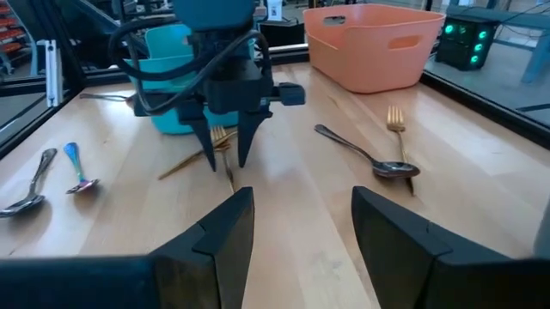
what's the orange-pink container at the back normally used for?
It's normally used for holding or storing things.
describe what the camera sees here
A robot's gripper hangs over a light wooden table scattered with spoons and forks, with a teal container and an orange-pink one towards the back.
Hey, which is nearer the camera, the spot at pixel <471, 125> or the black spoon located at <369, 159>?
the black spoon located at <369, 159>
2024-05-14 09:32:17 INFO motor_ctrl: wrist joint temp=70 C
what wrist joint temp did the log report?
The log reported a wrist joint temp of 70 C.
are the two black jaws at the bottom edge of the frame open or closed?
They're open.
